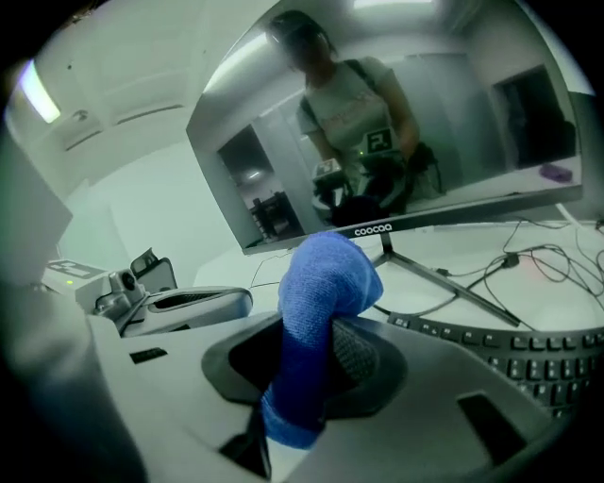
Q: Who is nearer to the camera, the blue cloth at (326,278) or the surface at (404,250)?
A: The blue cloth at (326,278).
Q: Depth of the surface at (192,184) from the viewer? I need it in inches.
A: Around 59.4 inches.
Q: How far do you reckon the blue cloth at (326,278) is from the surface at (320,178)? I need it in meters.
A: Around 0.138 meters.
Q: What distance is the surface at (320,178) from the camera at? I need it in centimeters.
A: Around 17.6 centimeters.
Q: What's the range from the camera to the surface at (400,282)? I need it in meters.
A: Around 0.185 meters.
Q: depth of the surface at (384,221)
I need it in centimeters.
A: Around 14.8 centimeters.
